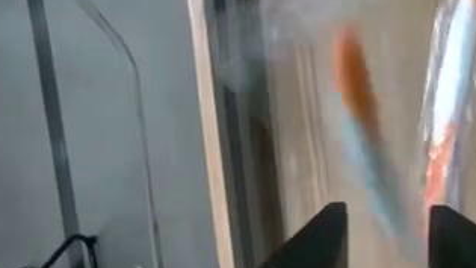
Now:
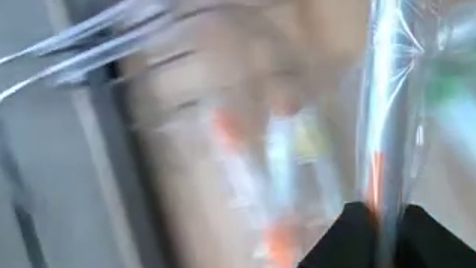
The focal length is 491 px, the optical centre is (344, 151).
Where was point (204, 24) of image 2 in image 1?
out of view
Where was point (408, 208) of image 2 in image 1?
on the gripper
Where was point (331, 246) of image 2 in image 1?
on the gripper
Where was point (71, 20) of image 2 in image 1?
out of view
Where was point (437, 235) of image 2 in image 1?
on the gripper
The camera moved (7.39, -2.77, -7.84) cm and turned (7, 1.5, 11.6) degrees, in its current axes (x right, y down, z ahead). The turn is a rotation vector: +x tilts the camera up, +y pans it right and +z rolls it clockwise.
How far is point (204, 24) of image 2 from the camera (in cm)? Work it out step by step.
Same point in image 1: out of view, so can't triangulate
Depth ≈ 30.1 cm
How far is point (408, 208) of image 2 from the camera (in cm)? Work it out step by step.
Same point in image 1: it moves with the camera, so can't triangulate
Depth ≈ 10.2 cm
